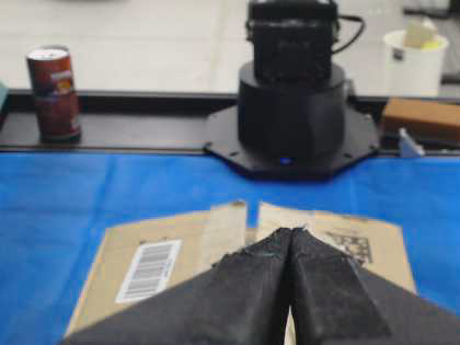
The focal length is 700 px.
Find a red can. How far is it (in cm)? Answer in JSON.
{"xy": [53, 90], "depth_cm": 82.0}
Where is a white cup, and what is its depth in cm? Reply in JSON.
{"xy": [415, 61], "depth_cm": 236.8}
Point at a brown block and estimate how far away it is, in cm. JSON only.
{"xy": [428, 117], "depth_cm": 85.2}
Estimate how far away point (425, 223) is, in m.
0.697
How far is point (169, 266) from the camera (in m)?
0.444
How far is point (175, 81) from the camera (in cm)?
264.5
